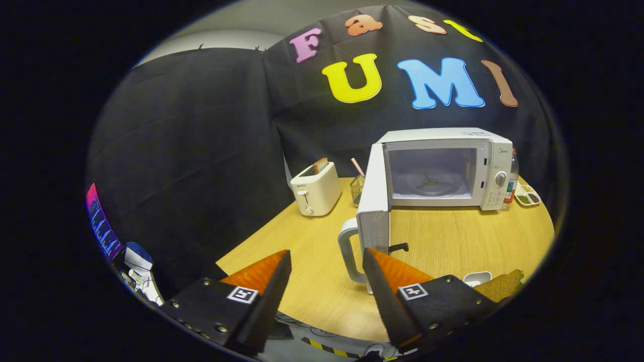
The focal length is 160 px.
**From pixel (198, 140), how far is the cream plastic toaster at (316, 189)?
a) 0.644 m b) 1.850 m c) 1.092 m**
a)

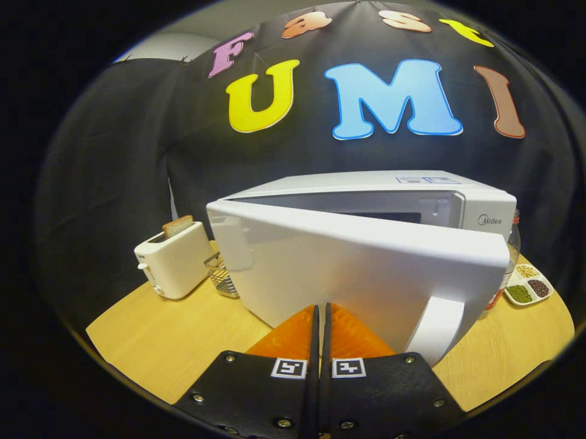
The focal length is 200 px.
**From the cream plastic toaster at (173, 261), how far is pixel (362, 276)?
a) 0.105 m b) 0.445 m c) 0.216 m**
b)

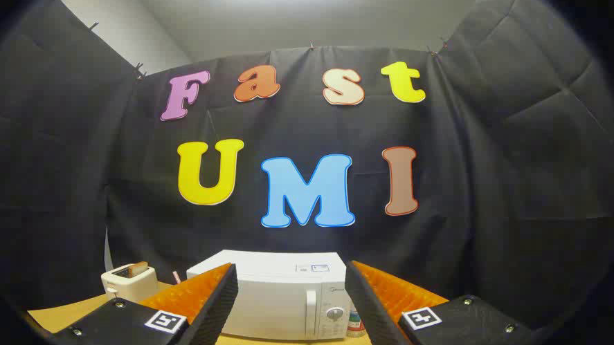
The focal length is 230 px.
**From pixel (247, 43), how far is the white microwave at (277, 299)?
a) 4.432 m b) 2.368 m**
b)

